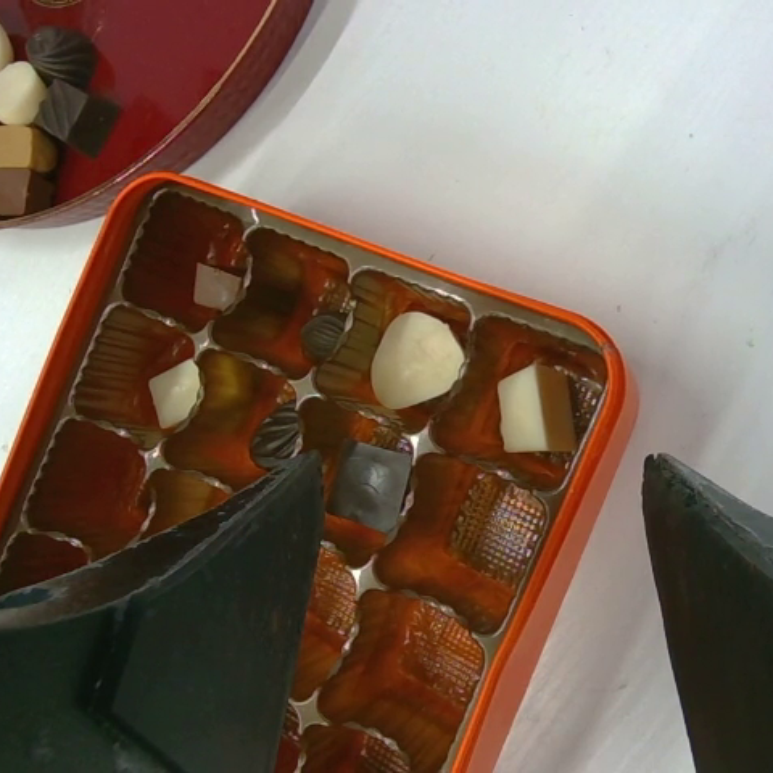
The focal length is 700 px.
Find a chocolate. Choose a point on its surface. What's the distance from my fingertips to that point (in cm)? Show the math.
Where the fingertips would meet: at (480, 467), depth ≈ 15.0 cm
Chocolate: at (76, 116), depth ≈ 29.5 cm
Forward = object depth - fingertip depth = 29.5 - 15.0 = 14.5 cm
Right of the fingertips ≈ -17.4 cm
Down from the fingertips ≈ -13.3 cm
Straight-line distance = √(forward² + right² + down²) = √(14.5² + (-17.4)² + (-13.3)²) = 26.3 cm
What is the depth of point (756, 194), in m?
0.232
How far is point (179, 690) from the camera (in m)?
0.079
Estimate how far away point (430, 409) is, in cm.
22.6
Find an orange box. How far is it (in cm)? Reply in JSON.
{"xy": [512, 329], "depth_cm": 20.7}
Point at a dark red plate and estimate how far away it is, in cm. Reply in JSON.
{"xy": [190, 52], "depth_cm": 30.1}
